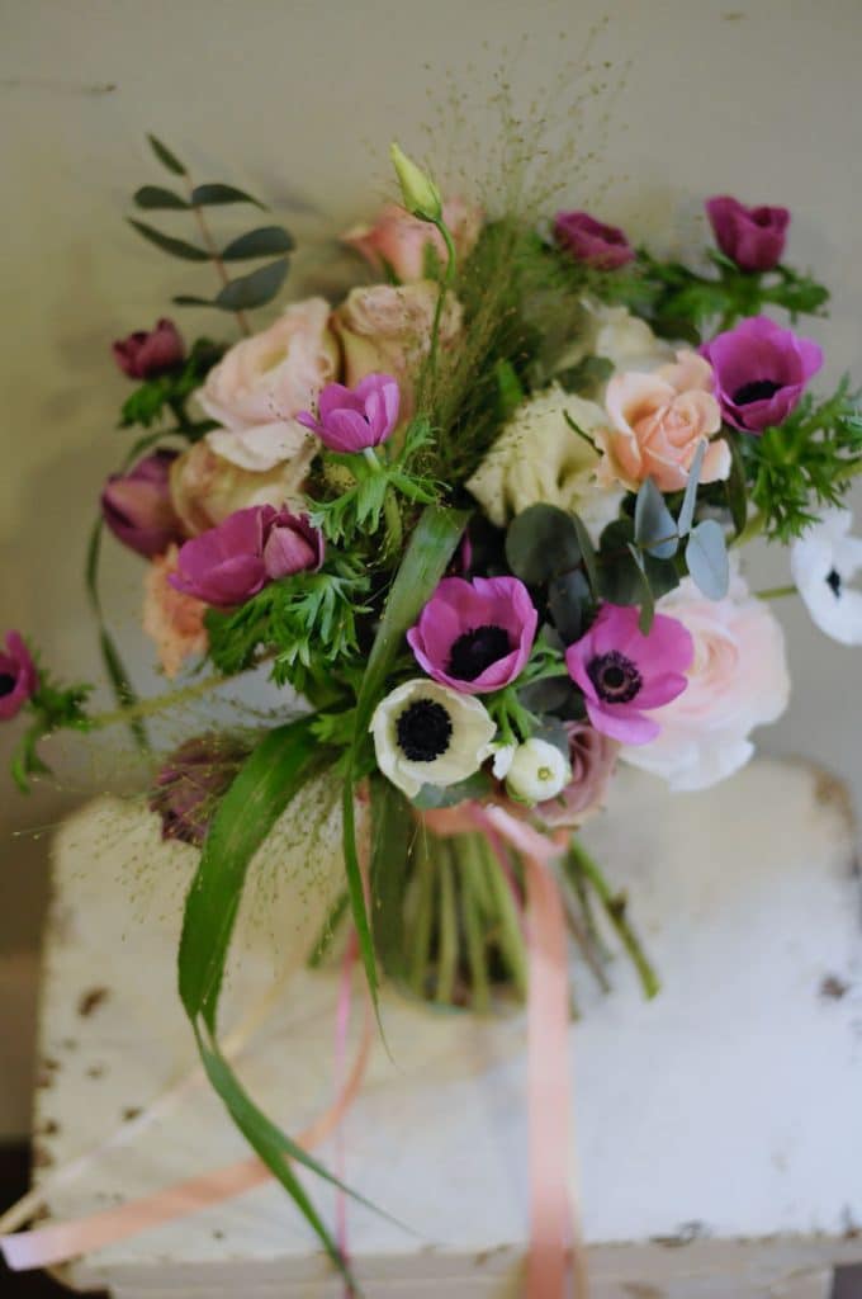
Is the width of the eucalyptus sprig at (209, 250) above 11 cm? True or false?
False.
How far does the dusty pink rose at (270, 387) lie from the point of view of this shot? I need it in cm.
Its depth is about 76.4 cm.
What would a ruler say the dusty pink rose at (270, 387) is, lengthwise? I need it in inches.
3.3 in end to end.
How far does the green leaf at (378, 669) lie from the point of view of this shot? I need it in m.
I'd say 0.701 m.
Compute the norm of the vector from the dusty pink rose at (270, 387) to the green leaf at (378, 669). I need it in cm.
It comes to 14.8 cm.
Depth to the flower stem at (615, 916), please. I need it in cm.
Maybe 98.5 cm.
